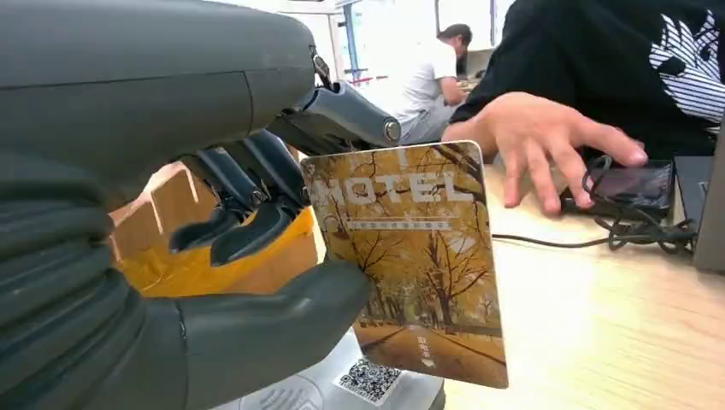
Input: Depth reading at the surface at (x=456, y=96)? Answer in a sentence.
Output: From the viewpoint of this photo, the surface at (x=456, y=96) is 6.2 feet away.
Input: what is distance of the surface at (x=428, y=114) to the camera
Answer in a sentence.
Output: From the viewpoint of this photo, the surface at (x=428, y=114) is 6.4 feet away.
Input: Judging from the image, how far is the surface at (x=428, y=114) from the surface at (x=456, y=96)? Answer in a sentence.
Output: As the crow flies, the surface at (x=428, y=114) to the surface at (x=456, y=96) is 0.5 feet.
